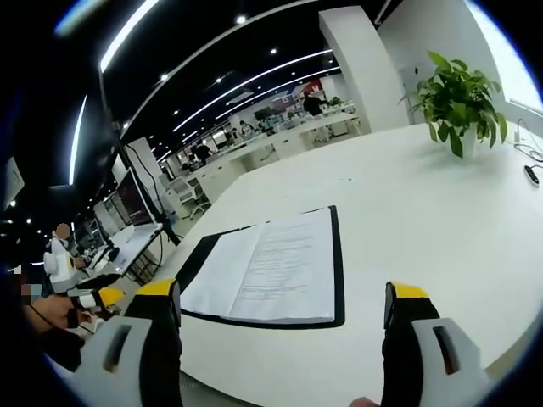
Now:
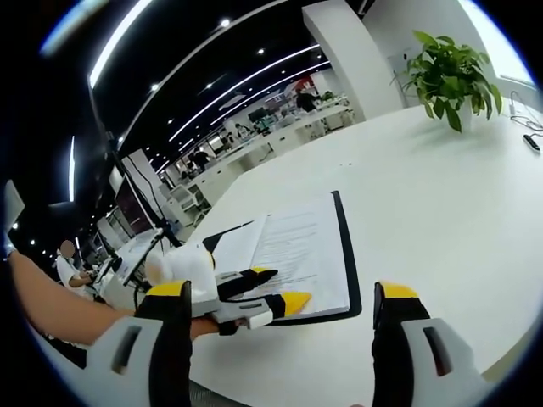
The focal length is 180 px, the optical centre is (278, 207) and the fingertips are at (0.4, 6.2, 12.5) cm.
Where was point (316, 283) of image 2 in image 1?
[305, 293]
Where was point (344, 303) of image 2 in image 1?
[330, 313]
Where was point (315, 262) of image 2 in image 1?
[306, 273]
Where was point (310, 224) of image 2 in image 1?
[305, 236]
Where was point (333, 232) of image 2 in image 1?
[326, 246]
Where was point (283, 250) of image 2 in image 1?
[278, 259]
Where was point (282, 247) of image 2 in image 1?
[277, 255]
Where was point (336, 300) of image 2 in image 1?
[323, 310]
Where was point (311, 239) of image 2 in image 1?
[306, 251]
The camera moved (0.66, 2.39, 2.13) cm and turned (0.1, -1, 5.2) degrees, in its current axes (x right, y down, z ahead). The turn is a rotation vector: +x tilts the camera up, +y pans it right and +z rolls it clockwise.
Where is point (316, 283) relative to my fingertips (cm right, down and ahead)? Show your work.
Match in image 1: (305, 293)
Lens distortion: small
Corrected for the turn = (305, 293) rotated by (-0.1, 1, -5.2) degrees = (316, 291)
Shift in y = 291 - 283 = 8 px, too small to triangulate
Estimated depth ≈ 24.1 cm
Right of the camera ≈ 5.6 cm
Down from the camera ≈ 11.1 cm
From the fingertips = (right, down, depth) - fingertips = (5.6, 11.1, 24.1) - (0.4, 6.2, 12.5) = (5.2, 4.9, 11.6) cm
If I closed now, would that point be between the fingertips? no
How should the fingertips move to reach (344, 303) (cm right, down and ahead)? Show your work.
Match in image 1: (330, 313)
Lens distortion: too large to triangulate
Estimated depth ≈ 19.2 cm
Right of the camera ≈ 8.3 cm
Down from the camera ≈ 12.1 cm
From the fingertips = (right, down, depth) - fingertips = (8.3, 12.1, 19.2) - (0.4, 6.2, 12.5) = (7.9, 5.9, 6.7) cm
If I closed now, would that point be between the fingertips? no
